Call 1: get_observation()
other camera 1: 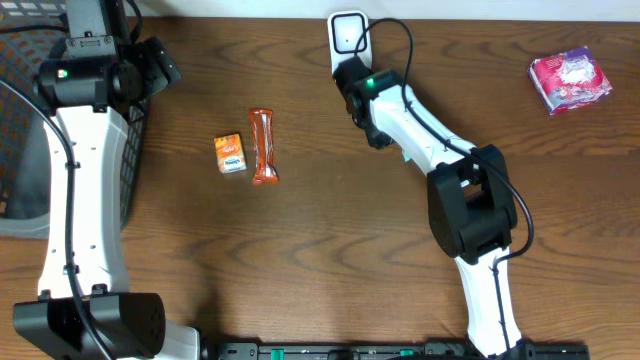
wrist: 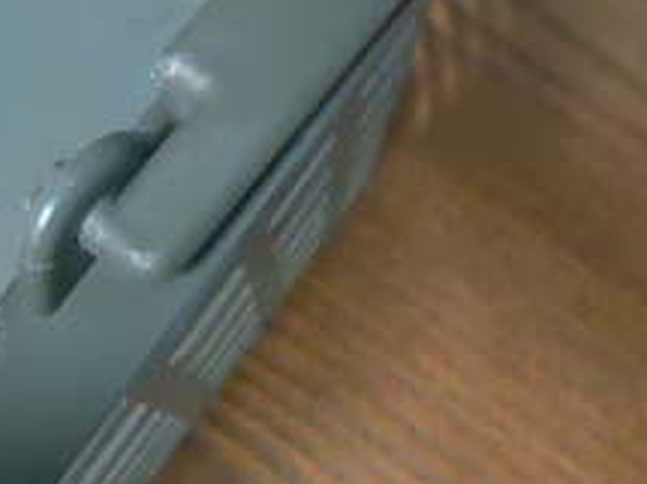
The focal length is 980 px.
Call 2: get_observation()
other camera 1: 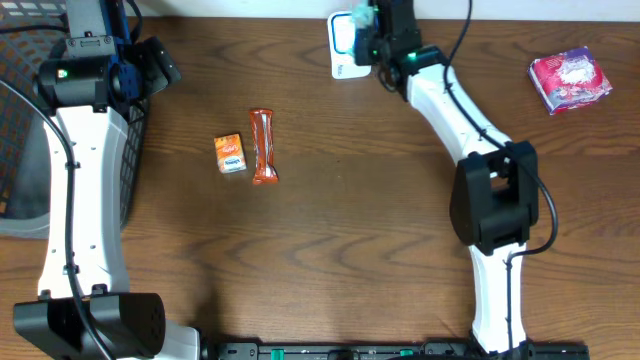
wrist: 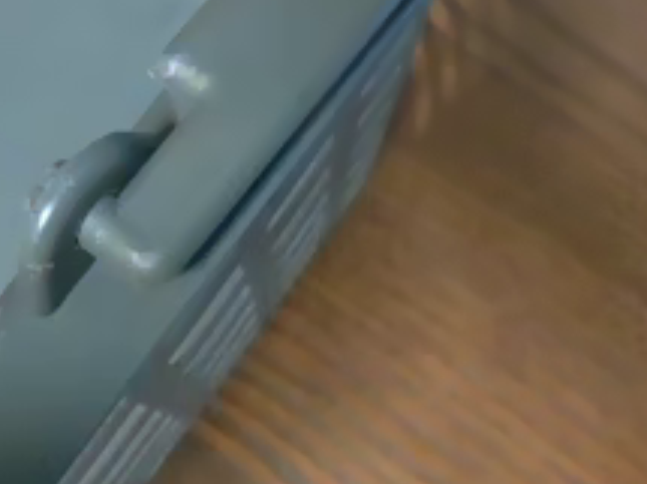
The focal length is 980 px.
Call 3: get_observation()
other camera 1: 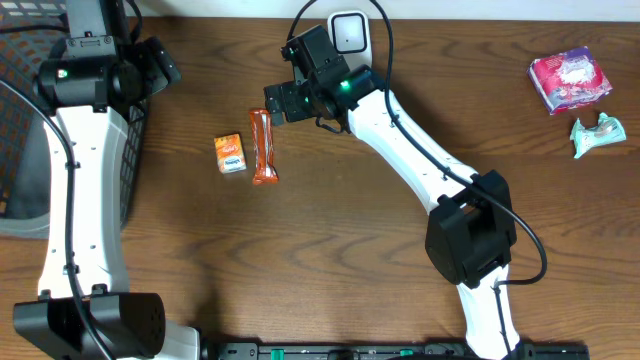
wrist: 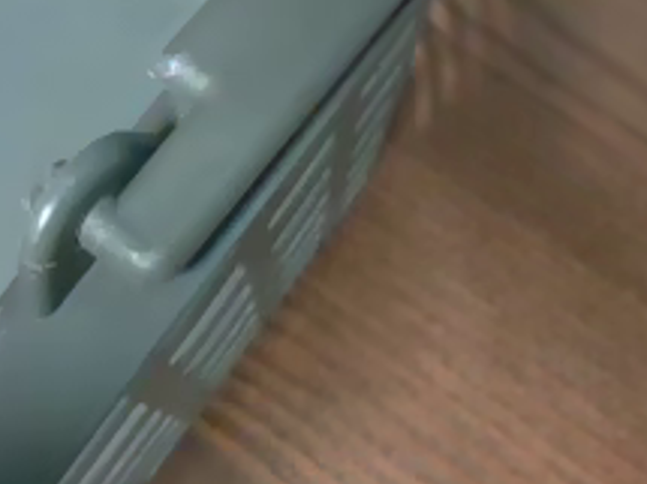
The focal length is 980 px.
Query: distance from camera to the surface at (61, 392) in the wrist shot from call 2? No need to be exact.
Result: Roughly 6 inches.
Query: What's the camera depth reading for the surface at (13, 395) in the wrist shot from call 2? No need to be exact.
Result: Roughly 6 inches.
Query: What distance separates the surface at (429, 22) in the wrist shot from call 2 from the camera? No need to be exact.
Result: Roughly 16 inches.
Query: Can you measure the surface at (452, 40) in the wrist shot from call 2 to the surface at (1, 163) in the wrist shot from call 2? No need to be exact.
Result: Roughly 7 inches.
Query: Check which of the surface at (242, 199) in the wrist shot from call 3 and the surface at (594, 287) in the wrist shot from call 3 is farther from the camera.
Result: The surface at (594, 287) in the wrist shot from call 3.
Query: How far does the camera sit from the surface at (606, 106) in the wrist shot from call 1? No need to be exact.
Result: Roughly 16 inches.
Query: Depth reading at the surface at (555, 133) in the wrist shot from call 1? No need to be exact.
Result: Roughly 16 inches.
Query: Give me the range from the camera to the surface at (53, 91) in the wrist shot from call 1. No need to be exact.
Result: Roughly 16 inches.
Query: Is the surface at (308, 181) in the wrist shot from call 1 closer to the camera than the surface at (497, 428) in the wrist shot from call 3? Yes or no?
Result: Yes.
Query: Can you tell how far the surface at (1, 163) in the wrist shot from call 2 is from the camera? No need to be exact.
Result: Roughly 16 inches.
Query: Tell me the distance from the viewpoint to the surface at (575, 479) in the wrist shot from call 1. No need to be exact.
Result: Roughly 14 inches.
